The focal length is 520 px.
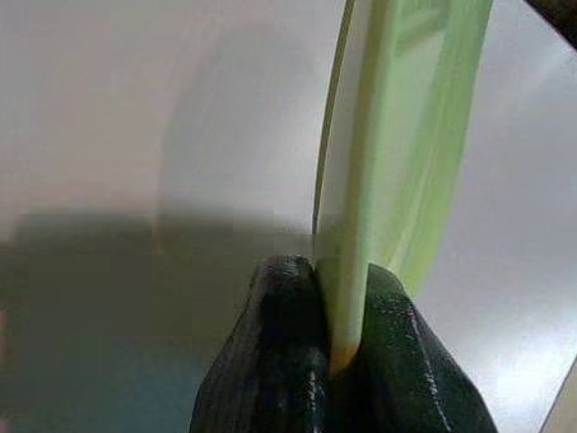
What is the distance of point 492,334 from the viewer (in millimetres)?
280

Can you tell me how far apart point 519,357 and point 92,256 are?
0.751 ft

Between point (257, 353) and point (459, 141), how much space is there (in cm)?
20.2

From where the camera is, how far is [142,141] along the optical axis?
0.742 feet

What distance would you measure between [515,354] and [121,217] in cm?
21.9

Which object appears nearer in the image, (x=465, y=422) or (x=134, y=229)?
(x=465, y=422)

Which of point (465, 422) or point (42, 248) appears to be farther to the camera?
point (42, 248)

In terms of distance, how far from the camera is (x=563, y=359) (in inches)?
12.10

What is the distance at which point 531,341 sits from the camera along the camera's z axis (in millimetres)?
298

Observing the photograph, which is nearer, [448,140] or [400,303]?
[400,303]

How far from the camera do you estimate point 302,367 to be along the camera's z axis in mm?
62

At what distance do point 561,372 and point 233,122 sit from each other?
0.234 m

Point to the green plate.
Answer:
(401, 121)

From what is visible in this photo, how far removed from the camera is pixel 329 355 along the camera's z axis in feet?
0.223

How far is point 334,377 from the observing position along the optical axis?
0.068m

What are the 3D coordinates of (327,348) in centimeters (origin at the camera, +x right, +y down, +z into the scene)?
(0.5, 1.7, 6.8)

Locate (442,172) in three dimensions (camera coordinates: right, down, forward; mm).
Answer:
(70, -20, 236)

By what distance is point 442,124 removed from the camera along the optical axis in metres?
0.217
